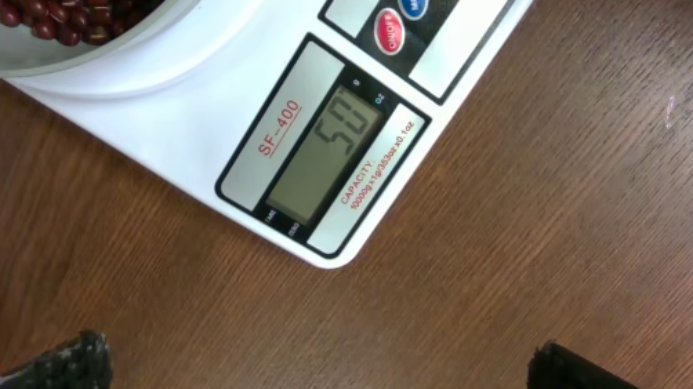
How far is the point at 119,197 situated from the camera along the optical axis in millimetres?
189

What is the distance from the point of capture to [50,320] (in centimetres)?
19.8

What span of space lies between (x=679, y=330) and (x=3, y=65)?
0.28m

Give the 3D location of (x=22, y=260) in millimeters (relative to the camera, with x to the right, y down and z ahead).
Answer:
(-145, 29, 192)

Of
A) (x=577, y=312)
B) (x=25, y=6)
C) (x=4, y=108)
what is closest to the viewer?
(x=25, y=6)

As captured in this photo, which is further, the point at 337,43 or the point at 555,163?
the point at 555,163

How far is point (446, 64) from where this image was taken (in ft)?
0.55

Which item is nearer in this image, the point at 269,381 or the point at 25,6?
the point at 25,6

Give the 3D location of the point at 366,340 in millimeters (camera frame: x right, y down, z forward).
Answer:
(9, 67, 205)

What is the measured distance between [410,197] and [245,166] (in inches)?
2.81

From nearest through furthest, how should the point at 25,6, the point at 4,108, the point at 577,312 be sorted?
the point at 25,6
the point at 4,108
the point at 577,312

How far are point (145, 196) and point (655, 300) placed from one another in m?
0.23

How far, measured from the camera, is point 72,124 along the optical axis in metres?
0.18

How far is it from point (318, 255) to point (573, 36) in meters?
0.14

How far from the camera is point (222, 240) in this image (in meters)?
0.19

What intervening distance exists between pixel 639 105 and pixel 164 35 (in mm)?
186

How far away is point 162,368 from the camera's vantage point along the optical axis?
204 mm

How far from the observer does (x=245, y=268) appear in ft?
0.65

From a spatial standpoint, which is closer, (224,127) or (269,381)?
(224,127)

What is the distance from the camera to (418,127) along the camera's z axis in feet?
0.56

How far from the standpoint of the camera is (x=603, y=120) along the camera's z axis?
0.19 meters

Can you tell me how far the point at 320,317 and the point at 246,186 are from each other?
0.07 m

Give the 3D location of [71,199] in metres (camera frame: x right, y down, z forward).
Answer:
(-0.119, 0.002, 0.188)
